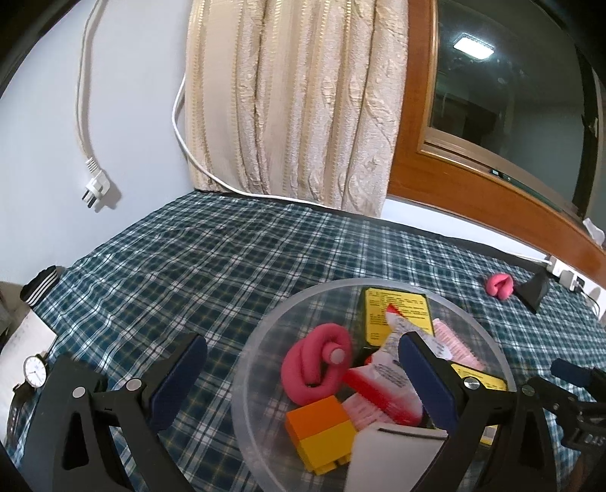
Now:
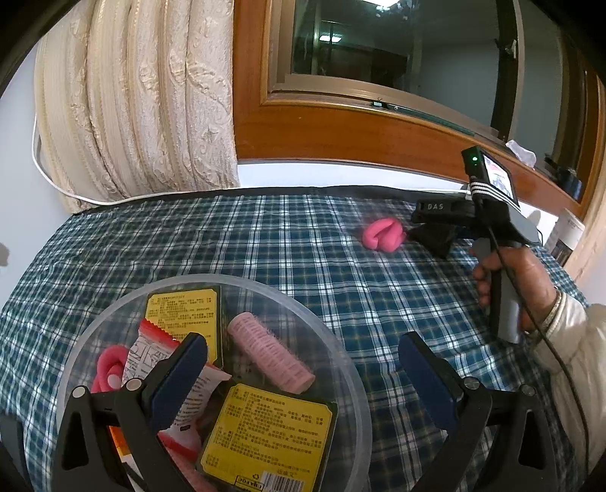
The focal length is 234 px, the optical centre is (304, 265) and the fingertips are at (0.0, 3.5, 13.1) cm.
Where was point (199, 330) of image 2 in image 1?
[418, 323]
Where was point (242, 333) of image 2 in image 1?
[439, 332]
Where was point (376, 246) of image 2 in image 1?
[495, 293]
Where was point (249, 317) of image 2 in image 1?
[443, 323]
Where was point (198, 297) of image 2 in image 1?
[412, 299]
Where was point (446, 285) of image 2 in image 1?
[538, 332]
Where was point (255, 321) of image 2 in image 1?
[446, 326]
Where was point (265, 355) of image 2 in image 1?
[458, 349]
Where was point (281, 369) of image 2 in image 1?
[468, 360]
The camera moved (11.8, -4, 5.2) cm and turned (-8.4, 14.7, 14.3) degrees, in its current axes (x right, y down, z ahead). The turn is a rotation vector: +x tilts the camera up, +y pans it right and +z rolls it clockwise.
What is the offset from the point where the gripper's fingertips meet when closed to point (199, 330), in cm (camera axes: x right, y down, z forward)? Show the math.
Match in image 1: (418, 323)
Lens distortion: too large to triangulate
Depth ≈ 13.4 cm
Right of the camera ≈ -6.6 cm
Down from the camera ≈ 4.1 cm
From the fingertips = (right, down, depth) - fingertips = (-6.6, 4.1, 13.4) - (0.0, 3.5, 13.1) = (-6.6, 0.6, 0.3) cm
Between the fingers? no
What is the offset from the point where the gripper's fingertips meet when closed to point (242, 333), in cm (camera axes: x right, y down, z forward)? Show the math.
Match in image 1: (439, 332)
Lens distortion: too large to triangulate
Depth ≈ 14.8 cm
Right of the camera ≈ -4.1 cm
Down from the camera ≈ 4.5 cm
From the fingertips = (right, down, depth) - fingertips = (-4.1, 4.5, 14.8) - (0.0, 3.5, 13.1) = (-4.1, 1.0, 1.7) cm
Between the fingers? maybe
